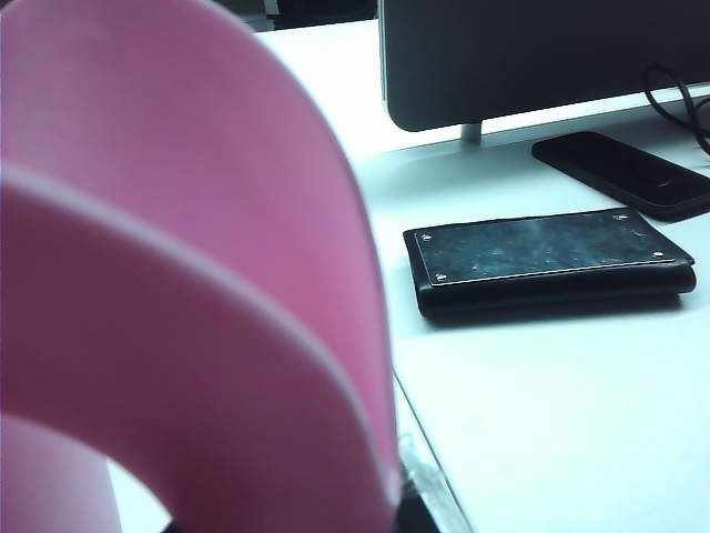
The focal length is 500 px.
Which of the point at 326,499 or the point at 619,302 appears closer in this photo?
the point at 326,499

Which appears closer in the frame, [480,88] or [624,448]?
[624,448]

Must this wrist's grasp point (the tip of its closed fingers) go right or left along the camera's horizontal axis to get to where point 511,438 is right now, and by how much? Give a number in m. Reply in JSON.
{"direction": "right", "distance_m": 0.084}

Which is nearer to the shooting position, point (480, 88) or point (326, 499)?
point (326, 499)

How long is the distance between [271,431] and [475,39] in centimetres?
53.1

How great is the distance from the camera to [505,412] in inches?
10.52

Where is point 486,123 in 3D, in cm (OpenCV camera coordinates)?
(15.4, -17.4, 62.5)

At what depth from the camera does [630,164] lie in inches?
18.85

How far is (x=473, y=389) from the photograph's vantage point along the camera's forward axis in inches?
11.09

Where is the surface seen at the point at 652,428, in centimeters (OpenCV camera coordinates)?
(14.6, 8.1, 25.3)

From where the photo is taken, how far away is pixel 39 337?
4.5cm

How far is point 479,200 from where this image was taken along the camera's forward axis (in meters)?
0.467

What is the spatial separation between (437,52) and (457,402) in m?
0.370

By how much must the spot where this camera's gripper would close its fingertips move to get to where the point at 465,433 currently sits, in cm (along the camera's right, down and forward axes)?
(6.2, 4.9, 16.2)

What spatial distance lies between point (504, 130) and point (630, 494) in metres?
0.468

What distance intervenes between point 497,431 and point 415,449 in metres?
0.043

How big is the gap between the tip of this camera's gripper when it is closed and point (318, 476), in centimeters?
4.4

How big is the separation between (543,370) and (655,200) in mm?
220

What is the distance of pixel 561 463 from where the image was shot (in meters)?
0.241

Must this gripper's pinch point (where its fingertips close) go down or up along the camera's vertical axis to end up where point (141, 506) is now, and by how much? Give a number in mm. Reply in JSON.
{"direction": "down", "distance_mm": 76}

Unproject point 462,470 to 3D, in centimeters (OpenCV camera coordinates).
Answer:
(4.8, 9.8, 24.1)

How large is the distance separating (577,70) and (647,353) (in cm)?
37.6

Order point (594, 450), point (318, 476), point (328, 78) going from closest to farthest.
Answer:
point (318, 476), point (594, 450), point (328, 78)

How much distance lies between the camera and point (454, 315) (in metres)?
0.333

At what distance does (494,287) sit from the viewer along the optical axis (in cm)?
32.0

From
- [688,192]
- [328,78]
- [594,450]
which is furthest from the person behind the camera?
[328,78]

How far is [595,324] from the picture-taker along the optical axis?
318 millimetres
